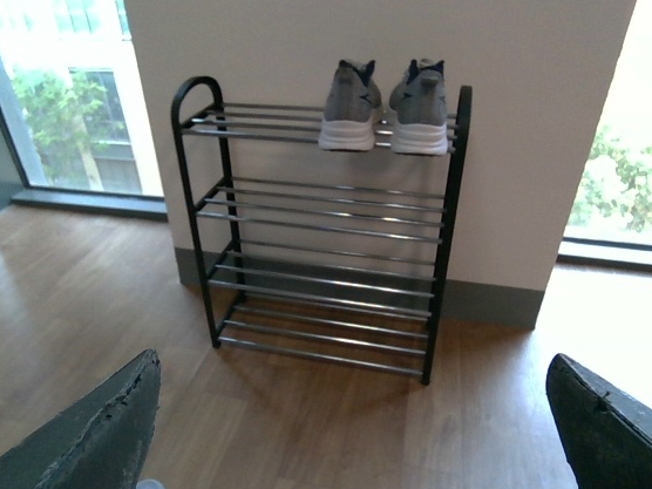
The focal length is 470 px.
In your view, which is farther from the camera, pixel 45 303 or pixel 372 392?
pixel 45 303

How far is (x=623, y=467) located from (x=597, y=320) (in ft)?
3.90

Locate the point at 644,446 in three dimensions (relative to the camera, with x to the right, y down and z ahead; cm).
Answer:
(5.0, 3.2, 7.3)

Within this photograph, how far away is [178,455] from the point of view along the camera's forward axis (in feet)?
2.66

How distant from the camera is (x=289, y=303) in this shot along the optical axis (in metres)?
1.16

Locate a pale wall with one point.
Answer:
(291, 34)

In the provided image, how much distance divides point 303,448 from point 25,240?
1.20 meters

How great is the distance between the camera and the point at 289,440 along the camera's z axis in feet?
2.75

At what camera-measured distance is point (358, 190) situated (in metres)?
1.00

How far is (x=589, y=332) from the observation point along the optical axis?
1.06 meters

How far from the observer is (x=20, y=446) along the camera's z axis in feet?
0.22

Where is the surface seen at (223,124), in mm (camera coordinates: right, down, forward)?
(-194, -225, 884)

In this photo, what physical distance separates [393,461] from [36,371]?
2.582 ft

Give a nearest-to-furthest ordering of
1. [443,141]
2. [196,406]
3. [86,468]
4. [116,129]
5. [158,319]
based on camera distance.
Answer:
[86,468] → [443,141] → [196,406] → [158,319] → [116,129]

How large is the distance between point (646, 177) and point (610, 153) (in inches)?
4.52

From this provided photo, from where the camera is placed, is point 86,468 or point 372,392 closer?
point 86,468

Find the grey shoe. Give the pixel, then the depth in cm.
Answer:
[351,114], 71.3 cm

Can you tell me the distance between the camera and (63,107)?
1602mm

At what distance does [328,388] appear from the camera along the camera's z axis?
93.6 centimetres
